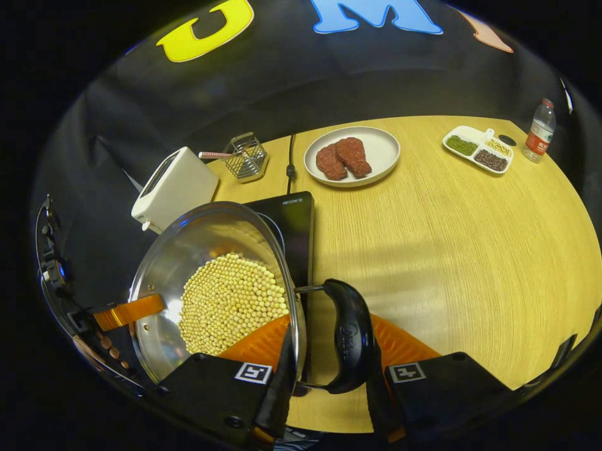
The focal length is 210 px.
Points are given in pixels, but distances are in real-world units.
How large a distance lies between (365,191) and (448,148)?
225 mm

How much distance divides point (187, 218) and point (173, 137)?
604mm

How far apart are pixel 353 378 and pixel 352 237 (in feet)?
0.810

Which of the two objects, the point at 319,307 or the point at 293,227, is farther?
the point at 293,227

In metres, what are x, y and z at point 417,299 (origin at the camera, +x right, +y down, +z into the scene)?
(0.147, 0.109, 0.210)

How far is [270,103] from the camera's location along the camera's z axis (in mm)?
470

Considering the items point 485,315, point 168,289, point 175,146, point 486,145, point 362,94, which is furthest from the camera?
point 175,146

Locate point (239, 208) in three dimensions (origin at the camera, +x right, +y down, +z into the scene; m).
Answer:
(-0.057, -0.017, 0.180)

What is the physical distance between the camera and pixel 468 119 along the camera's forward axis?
1.163ft

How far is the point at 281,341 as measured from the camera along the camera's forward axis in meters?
0.100

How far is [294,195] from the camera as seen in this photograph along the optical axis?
0.326 meters

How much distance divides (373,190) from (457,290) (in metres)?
0.238

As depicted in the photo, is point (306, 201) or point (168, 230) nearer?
point (168, 230)

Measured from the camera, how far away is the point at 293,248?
10.55 inches

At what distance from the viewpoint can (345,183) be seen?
33.6 centimetres

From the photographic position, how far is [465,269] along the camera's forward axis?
0.200 meters

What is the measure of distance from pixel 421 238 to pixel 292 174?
0.939 ft

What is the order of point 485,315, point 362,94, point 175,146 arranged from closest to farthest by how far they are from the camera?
1. point 485,315
2. point 362,94
3. point 175,146

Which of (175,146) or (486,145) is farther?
(175,146)

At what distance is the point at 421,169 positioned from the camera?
324mm

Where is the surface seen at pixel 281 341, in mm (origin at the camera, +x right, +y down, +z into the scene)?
(-14, 76, 99)

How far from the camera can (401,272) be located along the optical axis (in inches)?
9.49

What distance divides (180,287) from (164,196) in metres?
0.224
